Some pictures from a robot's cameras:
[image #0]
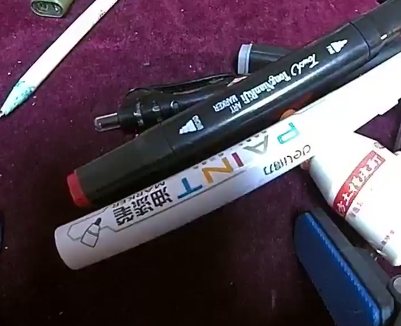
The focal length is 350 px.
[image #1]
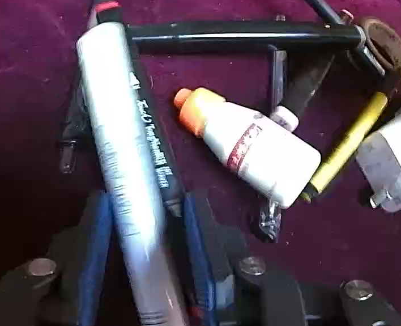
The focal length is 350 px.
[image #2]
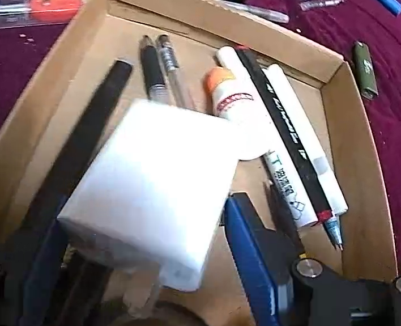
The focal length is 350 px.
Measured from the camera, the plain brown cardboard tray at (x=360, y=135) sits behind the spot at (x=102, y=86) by 1.5 in.
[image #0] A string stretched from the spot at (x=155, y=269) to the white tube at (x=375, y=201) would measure 2.8 in.
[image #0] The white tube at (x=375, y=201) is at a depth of 3.8 in.
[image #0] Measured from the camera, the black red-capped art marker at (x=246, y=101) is 4.0 in away.
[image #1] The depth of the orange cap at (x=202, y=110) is 5.8 in.
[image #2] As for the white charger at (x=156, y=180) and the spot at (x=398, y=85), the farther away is the spot at (x=398, y=85).
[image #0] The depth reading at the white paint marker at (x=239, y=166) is 3.8 in.
